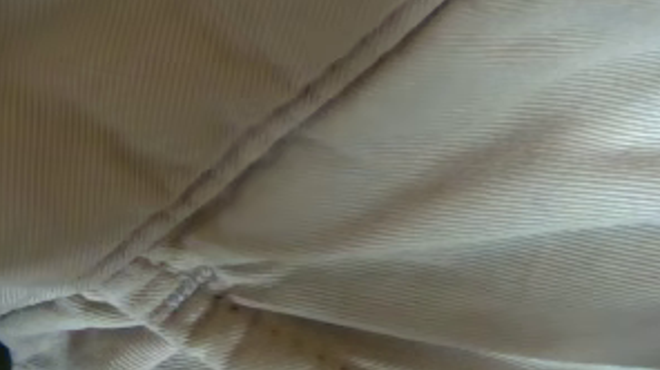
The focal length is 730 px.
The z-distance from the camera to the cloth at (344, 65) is 8 cm.
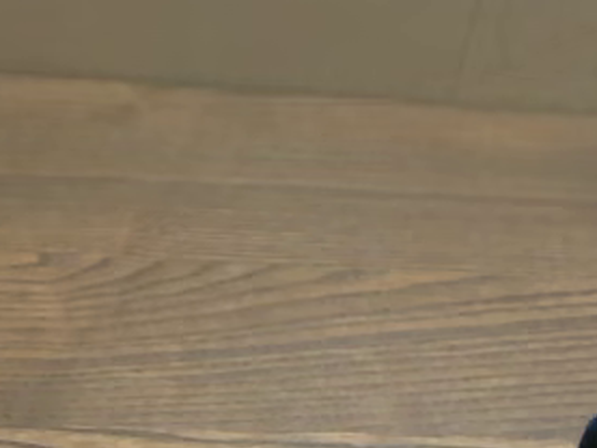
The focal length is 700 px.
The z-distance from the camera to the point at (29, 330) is 34 cm.
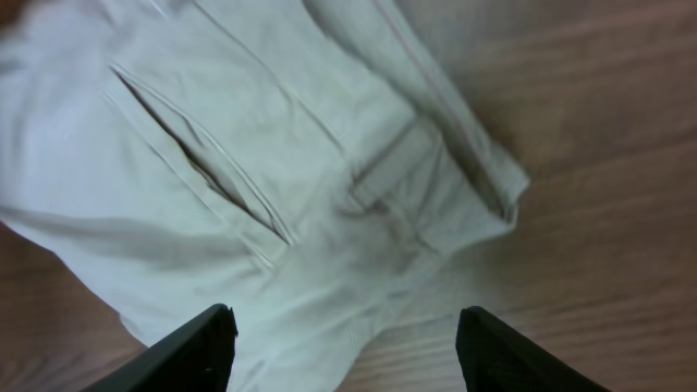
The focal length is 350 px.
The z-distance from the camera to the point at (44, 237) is 30 cm.
